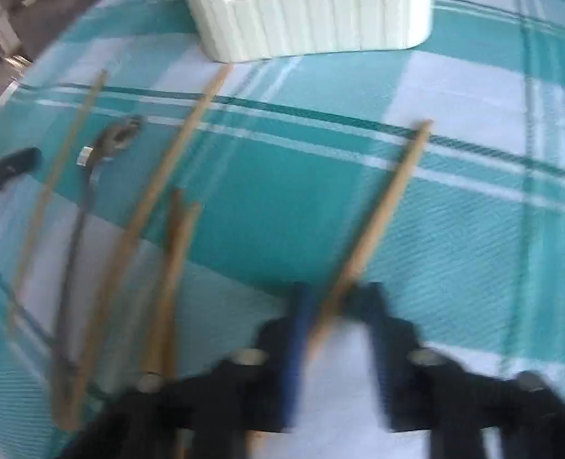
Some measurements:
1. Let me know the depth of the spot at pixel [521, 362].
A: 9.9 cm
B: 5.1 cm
A
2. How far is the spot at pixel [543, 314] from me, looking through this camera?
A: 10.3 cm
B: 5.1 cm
A
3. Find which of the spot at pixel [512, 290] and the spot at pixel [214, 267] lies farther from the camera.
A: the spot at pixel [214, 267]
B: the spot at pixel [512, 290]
A
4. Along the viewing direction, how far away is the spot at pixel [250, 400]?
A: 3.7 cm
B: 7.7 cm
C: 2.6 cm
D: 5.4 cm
B
